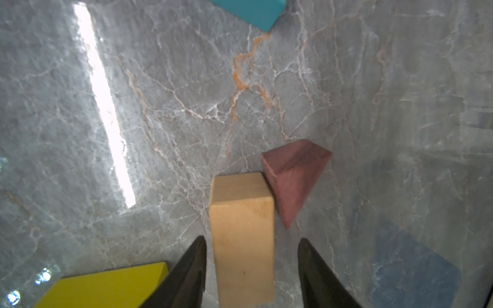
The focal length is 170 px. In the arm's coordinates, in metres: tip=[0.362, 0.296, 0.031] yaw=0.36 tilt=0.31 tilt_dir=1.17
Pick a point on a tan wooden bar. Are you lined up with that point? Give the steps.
Tan wooden bar: at (242, 226)
Going straight down, the gripper lands at: (250, 248)
Offset right in the picture: about -0.007 m
Offset up in the picture: about 0.021 m
Picture right, in the arm's axes = (cos(yaw), sin(yaw)) = (cos(0.36), sin(0.36)) = (0.936, 0.352)
Picture up, in the arm's axes = (-sin(yaw), cos(yaw)) = (-0.352, 0.936)
Move = offset right * picture right + offset up * picture up = -0.007 * (0.936, 0.352) + 0.021 * (-0.352, 0.936) = (-0.014, 0.017) m
New position = tip + move = (0.362, 0.296) + (-0.014, 0.017) = (0.348, 0.313) m
Distance to move = sqrt((-0.014)^2 + 0.017^2) = 0.022 m
Lined up (within 0.02 m)? 0.022 >= 0.02, so no
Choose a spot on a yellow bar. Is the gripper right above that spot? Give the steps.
Yellow bar: at (106, 285)
Going straight down, the gripper lands at: (250, 248)
Offset right in the picture: about -0.080 m
Offset up in the picture: about -0.020 m
Picture right, in the arm's axes = (cos(yaw), sin(yaw)) = (cos(0.36), sin(0.36)) = (0.936, 0.352)
Picture up, in the arm's axes = (-sin(yaw), cos(yaw)) = (-0.352, 0.936)
Move = offset right * picture right + offset up * picture up = -0.080 * (0.936, 0.352) + (-0.020) * (-0.352, 0.936) = (-0.068, -0.047) m
New position = tip + move = (0.362, 0.296) + (-0.068, -0.047) = (0.294, 0.249) m
Distance to move = sqrt((-0.068)^2 + (-0.047)^2) = 0.083 m
Lined up (within 0.02 m)? 0.083 >= 0.02, so no
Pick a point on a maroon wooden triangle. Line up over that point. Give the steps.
Maroon wooden triangle: at (293, 181)
Going straight down, the gripper lands at: (250, 248)
Offset right in the picture: about 0.016 m
Offset up in the picture: about 0.040 m
Picture right, in the arm's axes = (cos(yaw), sin(yaw)) = (cos(0.36), sin(0.36)) = (0.936, 0.352)
Picture up, in the arm's axes = (-sin(yaw), cos(yaw)) = (-0.352, 0.936)
Move = offset right * picture right + offset up * picture up = 0.016 * (0.936, 0.352) + 0.040 * (-0.352, 0.936) = (0.001, 0.043) m
New position = tip + move = (0.362, 0.296) + (0.001, 0.043) = (0.363, 0.339) m
Distance to move = sqrt(0.001^2 + 0.043^2) = 0.043 m
Lined up before the move (within 0.02 m)? 0.043 >= 0.02, so no
